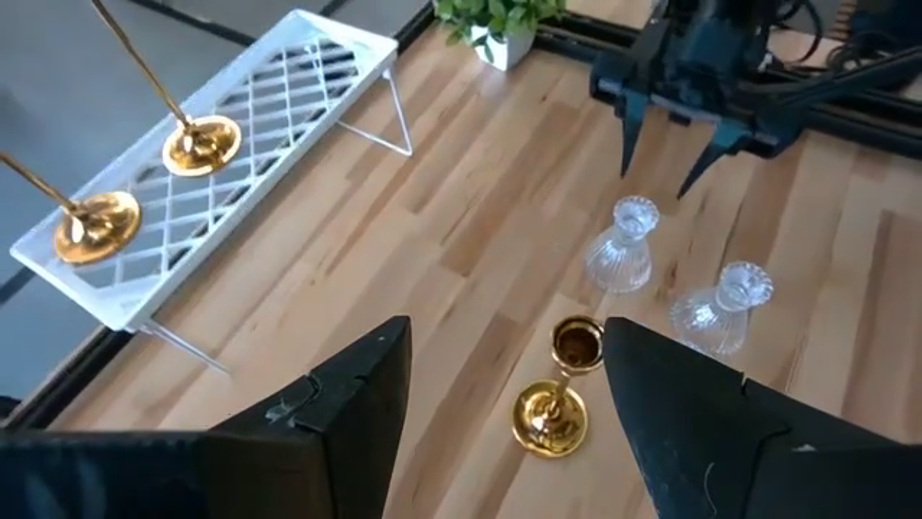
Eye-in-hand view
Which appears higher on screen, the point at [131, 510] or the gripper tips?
The gripper tips.

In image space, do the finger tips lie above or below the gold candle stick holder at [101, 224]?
Below.

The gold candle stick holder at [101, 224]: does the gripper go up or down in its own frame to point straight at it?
Down.

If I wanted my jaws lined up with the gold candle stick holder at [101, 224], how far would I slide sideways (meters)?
Left: 0.296m.

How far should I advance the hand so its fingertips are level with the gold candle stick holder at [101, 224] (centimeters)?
25.4cm.

